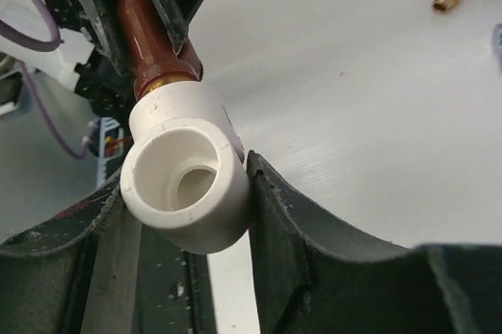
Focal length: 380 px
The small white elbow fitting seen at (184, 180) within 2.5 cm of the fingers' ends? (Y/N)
N
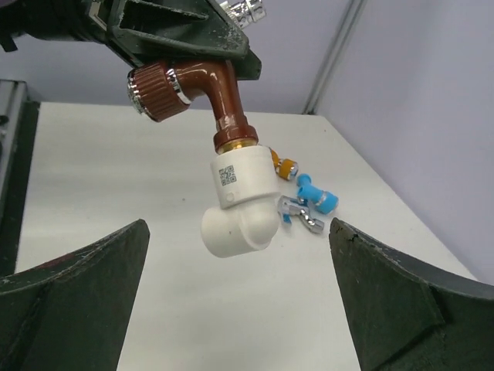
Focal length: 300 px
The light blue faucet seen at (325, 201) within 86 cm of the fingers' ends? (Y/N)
Y
